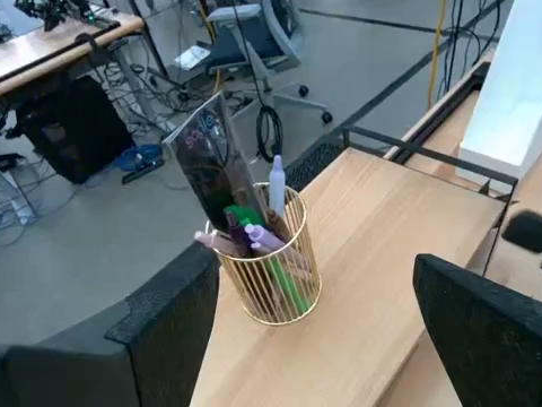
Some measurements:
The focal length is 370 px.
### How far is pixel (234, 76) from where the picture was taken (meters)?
Approx. 2.794 meters.

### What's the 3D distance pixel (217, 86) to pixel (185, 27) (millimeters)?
Approx. 1054 millimeters.

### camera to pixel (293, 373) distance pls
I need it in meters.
Approx. 0.294 meters.

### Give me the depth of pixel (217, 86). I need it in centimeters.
Approx. 276.7 centimeters.

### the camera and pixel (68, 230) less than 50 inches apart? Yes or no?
No.

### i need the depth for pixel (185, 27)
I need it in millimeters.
Approx. 3407 millimeters.

